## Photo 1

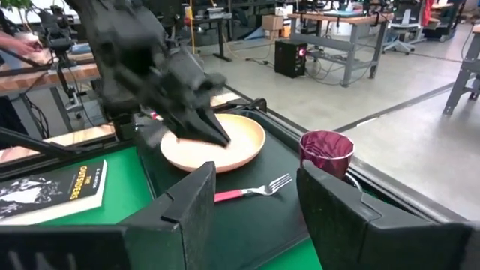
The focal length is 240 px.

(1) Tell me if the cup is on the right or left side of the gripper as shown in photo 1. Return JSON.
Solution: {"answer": "right"}
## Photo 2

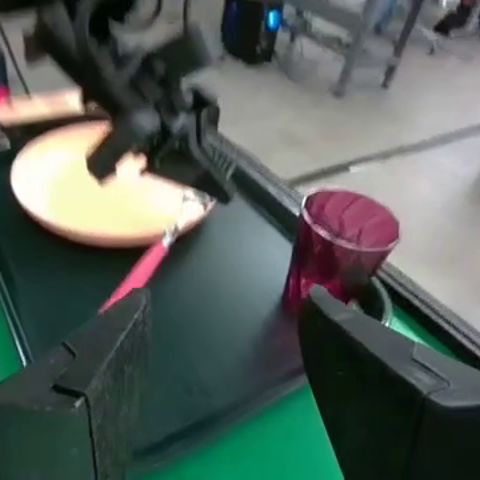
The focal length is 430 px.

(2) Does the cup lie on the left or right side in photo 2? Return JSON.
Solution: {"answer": "right"}
